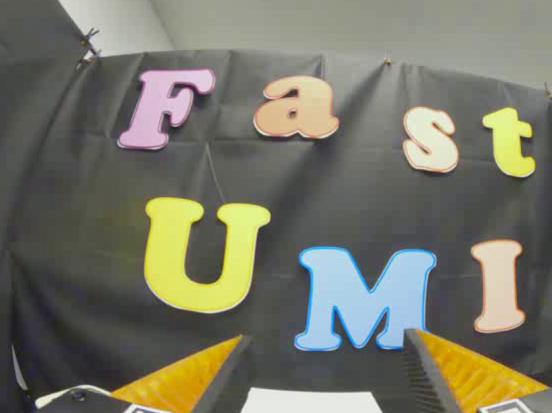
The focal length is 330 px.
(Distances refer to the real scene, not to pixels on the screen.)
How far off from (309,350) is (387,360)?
8.44 inches

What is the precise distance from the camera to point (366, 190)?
87.1cm

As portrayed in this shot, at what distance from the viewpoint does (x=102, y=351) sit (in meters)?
0.705

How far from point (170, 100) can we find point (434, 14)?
2.060 meters

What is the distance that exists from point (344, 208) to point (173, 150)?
54.2cm

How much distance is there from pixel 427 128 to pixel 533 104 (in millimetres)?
579

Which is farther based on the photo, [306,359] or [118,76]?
[118,76]

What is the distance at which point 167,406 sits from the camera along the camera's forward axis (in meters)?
0.089

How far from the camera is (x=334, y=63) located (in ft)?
3.364

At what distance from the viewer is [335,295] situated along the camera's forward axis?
0.794 metres

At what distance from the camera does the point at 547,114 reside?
90.3 centimetres

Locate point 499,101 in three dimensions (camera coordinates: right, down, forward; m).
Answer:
(0.843, -0.461, 0.948)

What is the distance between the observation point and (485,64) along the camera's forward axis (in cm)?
202.2

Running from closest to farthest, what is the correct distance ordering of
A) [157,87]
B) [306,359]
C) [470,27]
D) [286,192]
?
[306,359] < [286,192] < [157,87] < [470,27]

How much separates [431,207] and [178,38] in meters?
2.866

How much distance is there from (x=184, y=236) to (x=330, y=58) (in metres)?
0.843

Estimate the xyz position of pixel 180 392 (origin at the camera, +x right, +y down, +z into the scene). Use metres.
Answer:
(-0.041, 0.082, 0.102)

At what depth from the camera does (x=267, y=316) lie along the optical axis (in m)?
0.772

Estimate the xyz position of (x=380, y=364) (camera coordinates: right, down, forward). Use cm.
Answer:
(25.8, 48.6, 72.8)

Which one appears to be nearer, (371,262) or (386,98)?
(371,262)

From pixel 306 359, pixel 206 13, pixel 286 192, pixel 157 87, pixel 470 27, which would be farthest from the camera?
pixel 206 13

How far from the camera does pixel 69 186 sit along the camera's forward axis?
864 millimetres

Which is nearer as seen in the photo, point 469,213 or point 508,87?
point 469,213
